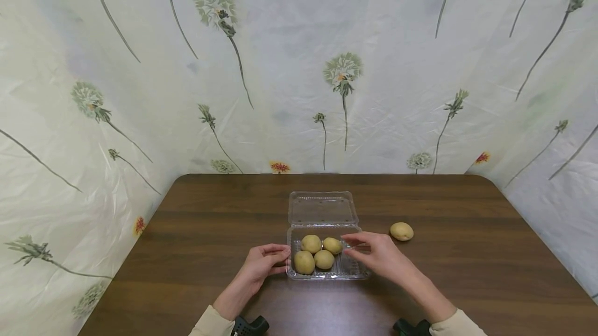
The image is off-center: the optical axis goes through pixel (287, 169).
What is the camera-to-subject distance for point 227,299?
40.5 cm

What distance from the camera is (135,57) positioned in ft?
1.61

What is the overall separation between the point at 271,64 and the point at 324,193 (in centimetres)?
39.2

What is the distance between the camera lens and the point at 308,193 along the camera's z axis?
654 mm

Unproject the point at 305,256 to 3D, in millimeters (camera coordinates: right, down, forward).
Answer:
(40, 211, 502)

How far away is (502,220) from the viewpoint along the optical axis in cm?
59.1

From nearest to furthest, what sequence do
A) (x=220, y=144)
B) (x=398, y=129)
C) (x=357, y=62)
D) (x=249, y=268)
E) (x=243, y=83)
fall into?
(x=249, y=268) → (x=357, y=62) → (x=243, y=83) → (x=398, y=129) → (x=220, y=144)

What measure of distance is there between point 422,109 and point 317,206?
0.38 meters

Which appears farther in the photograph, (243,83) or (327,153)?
(327,153)

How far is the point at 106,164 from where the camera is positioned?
0.53 meters

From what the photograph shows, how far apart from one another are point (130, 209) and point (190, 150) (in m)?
0.23

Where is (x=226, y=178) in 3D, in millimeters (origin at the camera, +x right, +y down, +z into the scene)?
(-204, 36, 781)

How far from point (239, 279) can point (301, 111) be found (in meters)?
0.45

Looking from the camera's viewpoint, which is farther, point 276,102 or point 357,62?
point 276,102

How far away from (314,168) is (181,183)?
1.459 feet

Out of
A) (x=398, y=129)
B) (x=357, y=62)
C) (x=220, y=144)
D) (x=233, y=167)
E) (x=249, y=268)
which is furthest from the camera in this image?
(x=233, y=167)

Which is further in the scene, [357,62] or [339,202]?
[339,202]

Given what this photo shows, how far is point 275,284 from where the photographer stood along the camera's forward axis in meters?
0.50

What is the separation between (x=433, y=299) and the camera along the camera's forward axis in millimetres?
357

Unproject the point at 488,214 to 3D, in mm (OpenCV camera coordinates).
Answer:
(524, 134, 603)

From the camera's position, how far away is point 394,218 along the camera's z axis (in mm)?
623

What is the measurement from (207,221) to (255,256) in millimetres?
218

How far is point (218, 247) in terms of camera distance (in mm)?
569
